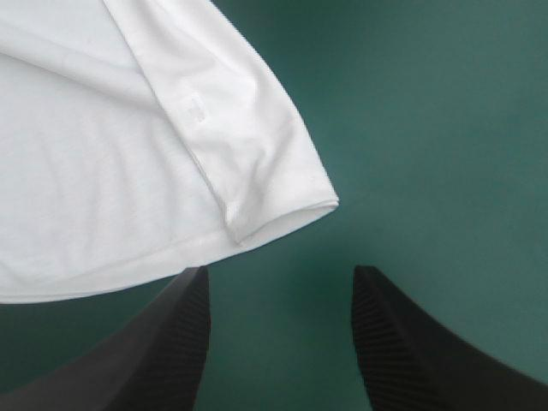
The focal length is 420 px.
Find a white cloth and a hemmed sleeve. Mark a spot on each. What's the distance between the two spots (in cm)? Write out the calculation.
White cloth: at (158, 156), depth ≈ 28.4 cm
Hemmed sleeve: at (231, 113), depth ≈ 28.1 cm
Offset across the image ≈ 5.7 cm
Depth offset = 28.4 - 28.1 = 0.3 cm
Straight-line distance = √(offset across the image² + depth offset²) = √(5.7² + 0.3²) = 5.7 cm
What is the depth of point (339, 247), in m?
0.259
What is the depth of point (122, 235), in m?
0.276
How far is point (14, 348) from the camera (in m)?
0.276
